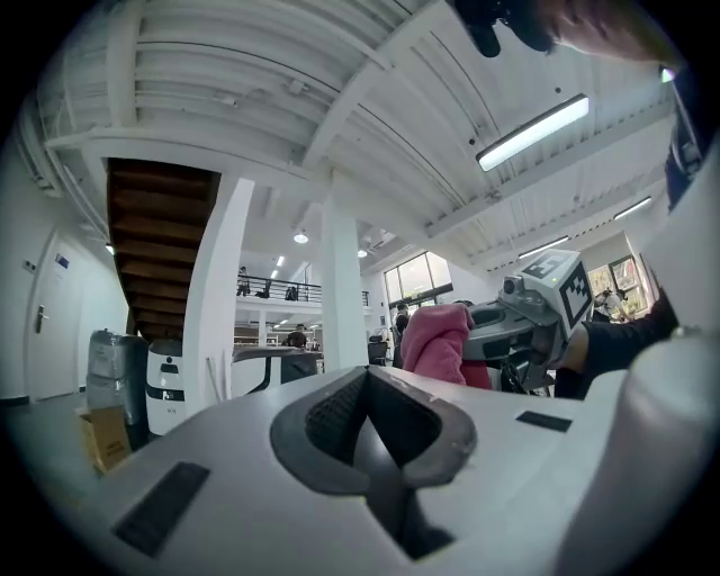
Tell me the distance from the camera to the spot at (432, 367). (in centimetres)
The depth is 15 centimeters.
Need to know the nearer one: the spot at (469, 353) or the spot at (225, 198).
It looks like the spot at (469, 353) is nearer.
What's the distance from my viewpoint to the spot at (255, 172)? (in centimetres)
110 centimeters, roughly.
